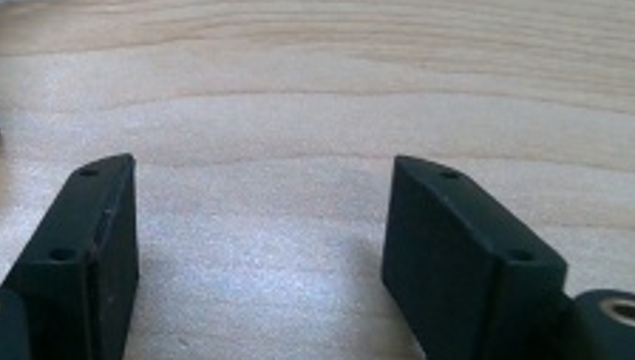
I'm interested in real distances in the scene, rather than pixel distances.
Pixel (497, 66) lies at a distance from pixel (633, 180) of about 4 cm.
Of pixel (58, 279) and pixel (497, 66), the camera is farther from pixel (497, 66).
Relative to the camera, pixel (633, 180) sits at a depth of 13 cm.
Between pixel (267, 191) and pixel (557, 18), the greater distance from the camera belongs to pixel (557, 18).
The actual distance between pixel (557, 18) and pixel (148, 131) is close to 10 cm.
In this image, the depth of pixel (148, 131) is roughly 12 cm.
Looking through the camera, pixel (262, 301) is about 11 cm away.
